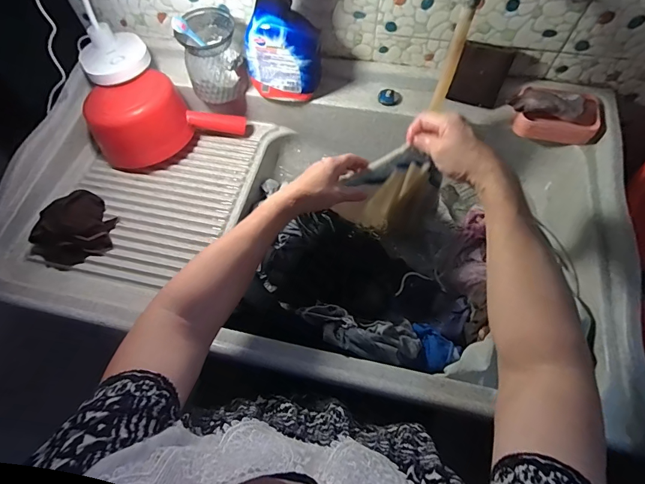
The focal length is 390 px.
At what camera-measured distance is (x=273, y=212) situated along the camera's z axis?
18.88 inches

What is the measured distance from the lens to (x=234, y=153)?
75.8 centimetres

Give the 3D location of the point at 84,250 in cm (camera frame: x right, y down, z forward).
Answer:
(-38.7, 1.4, 61.3)

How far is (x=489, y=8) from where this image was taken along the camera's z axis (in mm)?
608

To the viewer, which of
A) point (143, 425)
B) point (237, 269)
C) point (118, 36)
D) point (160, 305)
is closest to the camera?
point (143, 425)

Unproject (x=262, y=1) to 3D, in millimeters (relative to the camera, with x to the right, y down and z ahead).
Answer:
(-93, -370, 595)

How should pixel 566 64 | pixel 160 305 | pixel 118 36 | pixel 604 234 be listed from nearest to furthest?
pixel 160 305, pixel 604 234, pixel 566 64, pixel 118 36

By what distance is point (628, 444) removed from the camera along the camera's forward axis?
1.553ft

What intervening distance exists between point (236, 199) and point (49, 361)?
2.113 ft

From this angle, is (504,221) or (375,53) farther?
(375,53)

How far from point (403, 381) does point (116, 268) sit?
0.480m

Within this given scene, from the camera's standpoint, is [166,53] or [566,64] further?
[166,53]

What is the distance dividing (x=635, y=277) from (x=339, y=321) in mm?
405

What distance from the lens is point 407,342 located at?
553mm

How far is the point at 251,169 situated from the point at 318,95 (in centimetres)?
18.9

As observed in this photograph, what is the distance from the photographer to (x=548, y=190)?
74.0 centimetres

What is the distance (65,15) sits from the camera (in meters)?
0.707

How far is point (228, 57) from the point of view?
0.668m

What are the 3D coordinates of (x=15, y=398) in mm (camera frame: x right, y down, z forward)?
(-698, 355, 850)

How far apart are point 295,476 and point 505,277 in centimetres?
28.1

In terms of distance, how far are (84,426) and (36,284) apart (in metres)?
0.397

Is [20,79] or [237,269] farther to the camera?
[20,79]

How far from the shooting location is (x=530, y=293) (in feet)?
1.288
